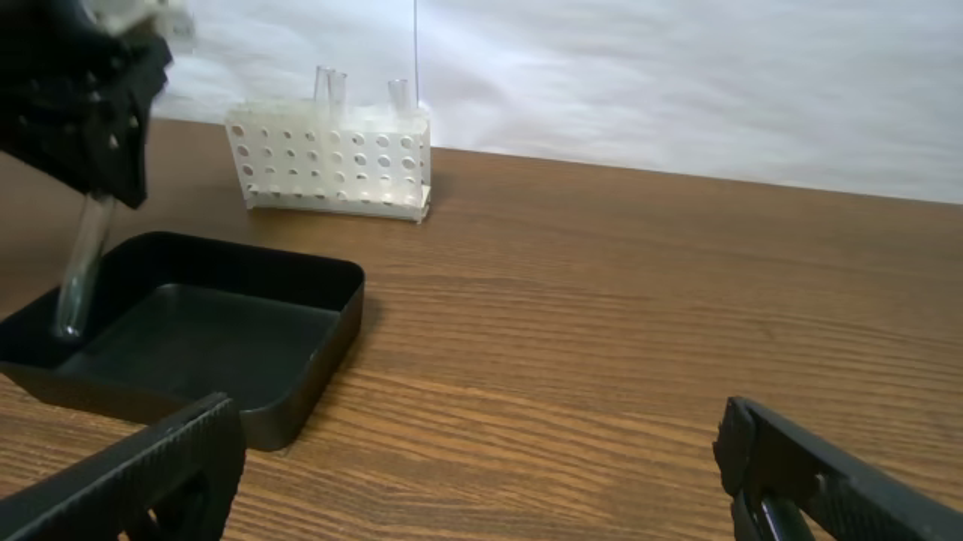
Would cropping away the right half of the photo leave the test tube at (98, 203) in it?
yes
If the gripper moves right in the camera's view, relative to the test tube is it heading away from it or toward it?
away from it
To move the black tray at (229, 317) farther from the frame's centre, would a left or right pan of the camera help?
right
In a left-to-right mirrored copy of this picture, which half holds the part of the black tray at (229, 317): right or left?
right
